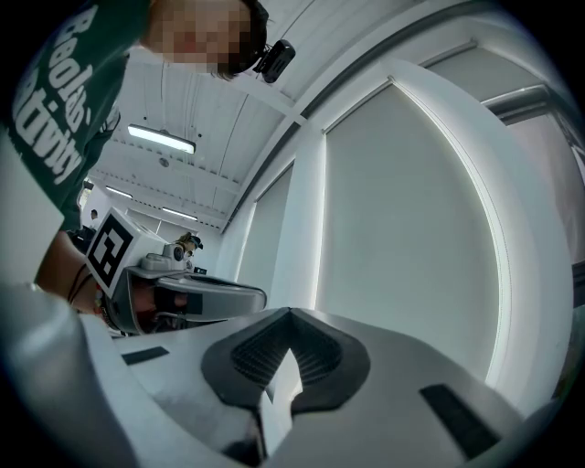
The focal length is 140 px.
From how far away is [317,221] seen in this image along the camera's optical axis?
83.3 centimetres

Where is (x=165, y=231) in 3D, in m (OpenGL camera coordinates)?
(-4.512, 0.214, -3.924)

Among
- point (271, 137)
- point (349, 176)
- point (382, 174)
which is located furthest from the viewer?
point (271, 137)

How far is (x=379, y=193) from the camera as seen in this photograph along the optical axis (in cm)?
56.1

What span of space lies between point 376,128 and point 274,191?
4.441 feet

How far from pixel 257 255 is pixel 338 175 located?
1.207 meters

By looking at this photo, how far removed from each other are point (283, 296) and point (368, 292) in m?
0.405

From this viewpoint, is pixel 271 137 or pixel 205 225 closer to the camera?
pixel 271 137

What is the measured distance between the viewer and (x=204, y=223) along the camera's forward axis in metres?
4.907

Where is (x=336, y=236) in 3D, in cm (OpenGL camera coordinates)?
(23.1, 0.7, -71.3)

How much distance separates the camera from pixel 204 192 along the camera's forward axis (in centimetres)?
286.5

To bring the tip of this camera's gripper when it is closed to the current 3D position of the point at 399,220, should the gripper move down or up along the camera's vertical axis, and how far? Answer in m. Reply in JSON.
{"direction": "up", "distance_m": 0.118}

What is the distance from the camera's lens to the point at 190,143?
1312 mm

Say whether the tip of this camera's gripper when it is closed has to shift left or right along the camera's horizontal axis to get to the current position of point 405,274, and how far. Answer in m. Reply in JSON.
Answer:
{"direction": "right", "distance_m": 0.391}

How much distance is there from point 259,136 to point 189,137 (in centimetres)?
109.2

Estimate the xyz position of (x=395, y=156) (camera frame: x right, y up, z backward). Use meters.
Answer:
(0.487, 0.386, -0.518)

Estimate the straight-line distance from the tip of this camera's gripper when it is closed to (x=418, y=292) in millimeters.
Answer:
482

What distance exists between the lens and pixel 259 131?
148.3 cm

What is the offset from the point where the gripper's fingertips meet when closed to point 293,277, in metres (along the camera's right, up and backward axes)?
(0.012, -0.149, -0.583)

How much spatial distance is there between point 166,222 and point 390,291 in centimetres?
610.9

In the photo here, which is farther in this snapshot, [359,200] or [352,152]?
[352,152]

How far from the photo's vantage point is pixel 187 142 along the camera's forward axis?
1291mm

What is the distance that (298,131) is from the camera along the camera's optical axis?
4.241 feet

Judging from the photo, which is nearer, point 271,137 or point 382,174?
point 382,174

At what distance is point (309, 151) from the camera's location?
0.977 meters

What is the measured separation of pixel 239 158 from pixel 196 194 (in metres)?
1.885

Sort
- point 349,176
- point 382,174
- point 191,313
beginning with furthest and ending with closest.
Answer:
point 349,176, point 382,174, point 191,313
